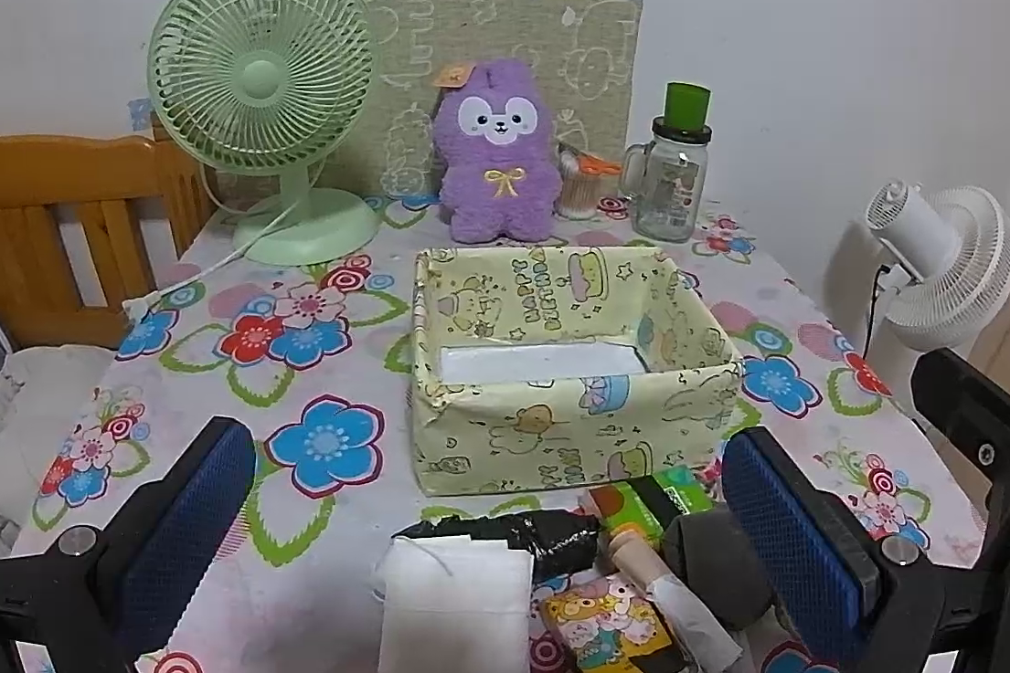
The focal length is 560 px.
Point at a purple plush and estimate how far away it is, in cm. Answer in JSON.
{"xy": [491, 127], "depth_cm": 62.0}
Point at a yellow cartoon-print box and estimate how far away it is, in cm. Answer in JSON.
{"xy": [568, 432], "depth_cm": 30.5}
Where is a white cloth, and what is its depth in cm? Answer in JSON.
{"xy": [45, 387], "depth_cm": 48.8}
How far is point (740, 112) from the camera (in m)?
0.734
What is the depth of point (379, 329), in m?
0.492
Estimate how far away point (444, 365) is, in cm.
43.5
